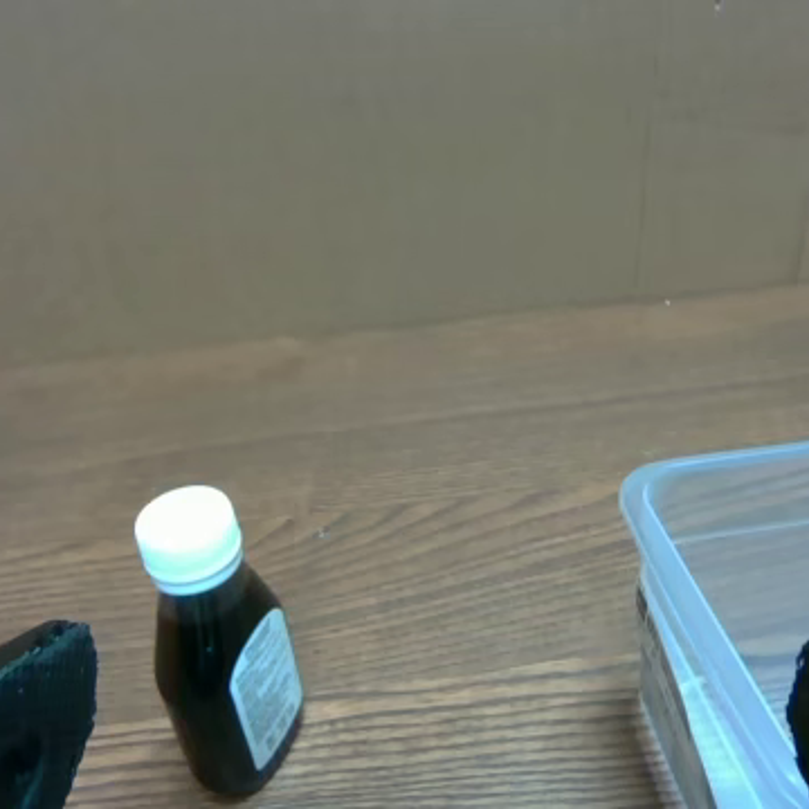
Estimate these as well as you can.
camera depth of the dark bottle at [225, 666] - 23.2 centimeters
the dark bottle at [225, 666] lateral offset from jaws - 6.8 centimeters left
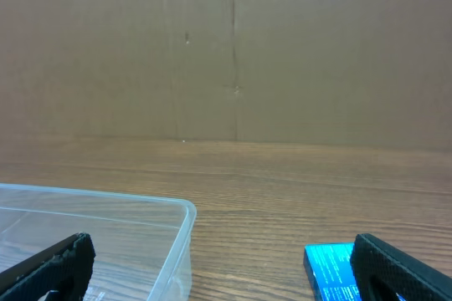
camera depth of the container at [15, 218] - 32.8 centimeters
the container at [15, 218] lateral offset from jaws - 24.9 centimeters left
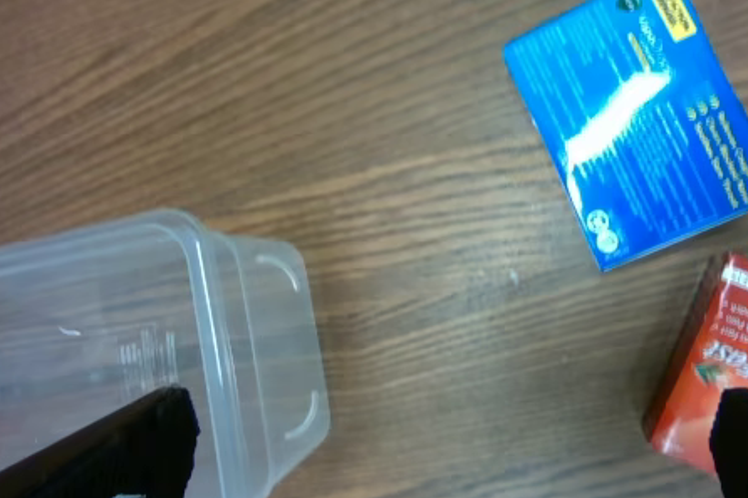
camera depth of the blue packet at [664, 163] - 23.0 centimeters
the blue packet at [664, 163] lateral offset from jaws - 9.2 centimeters right
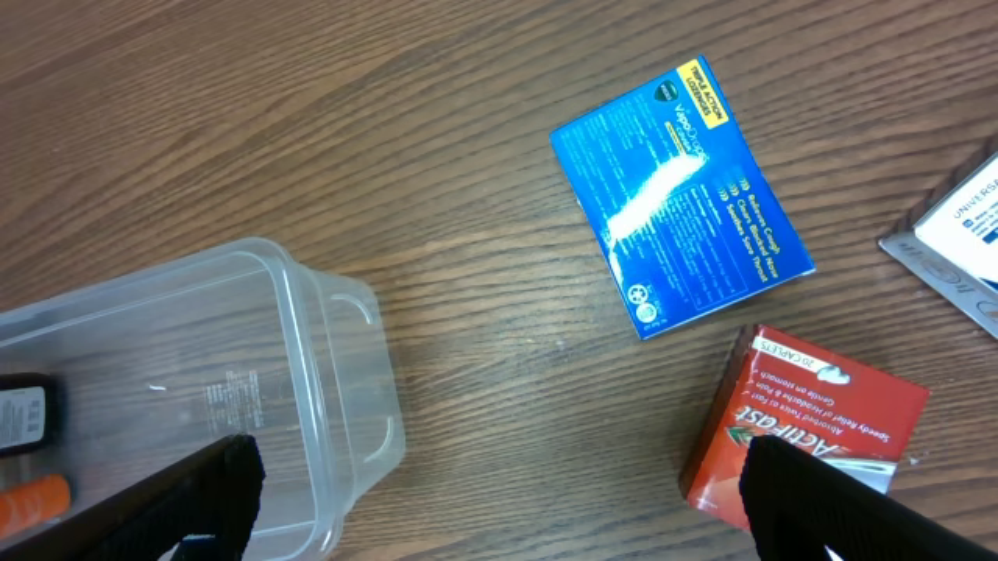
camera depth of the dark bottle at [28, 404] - 33.6 centimeters
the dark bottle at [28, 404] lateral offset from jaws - 31.3 centimeters left
